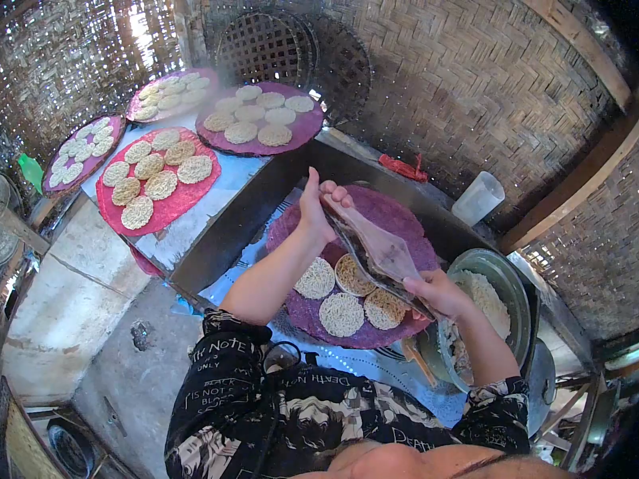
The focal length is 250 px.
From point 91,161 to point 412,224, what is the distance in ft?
2.859

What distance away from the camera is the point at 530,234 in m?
0.561

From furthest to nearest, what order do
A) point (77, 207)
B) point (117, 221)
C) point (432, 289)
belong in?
point (77, 207), point (117, 221), point (432, 289)

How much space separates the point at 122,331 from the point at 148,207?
1250mm

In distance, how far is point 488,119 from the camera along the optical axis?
1.610ft

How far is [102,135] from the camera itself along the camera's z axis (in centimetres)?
47.9

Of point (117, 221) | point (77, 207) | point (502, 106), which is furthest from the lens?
point (77, 207)

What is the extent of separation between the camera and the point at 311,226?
0.383 meters

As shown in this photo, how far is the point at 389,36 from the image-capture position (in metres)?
0.463

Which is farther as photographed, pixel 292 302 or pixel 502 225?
pixel 502 225

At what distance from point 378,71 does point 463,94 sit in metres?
0.248

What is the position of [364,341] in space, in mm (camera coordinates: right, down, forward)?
(84, 183, 409)

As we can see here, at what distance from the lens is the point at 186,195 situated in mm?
454

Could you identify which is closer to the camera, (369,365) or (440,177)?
(369,365)

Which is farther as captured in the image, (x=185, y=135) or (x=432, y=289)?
(x=185, y=135)

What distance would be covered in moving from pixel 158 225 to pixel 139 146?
276 mm

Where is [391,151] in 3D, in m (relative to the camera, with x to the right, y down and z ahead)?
(0.255, -0.305, 0.792)

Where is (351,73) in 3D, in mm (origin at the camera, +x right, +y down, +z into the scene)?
(108, -499, 613)

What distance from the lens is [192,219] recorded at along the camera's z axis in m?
0.433

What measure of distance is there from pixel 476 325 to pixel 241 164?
21.29 inches

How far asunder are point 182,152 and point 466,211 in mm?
820

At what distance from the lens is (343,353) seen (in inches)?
23.14

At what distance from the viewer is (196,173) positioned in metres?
0.474
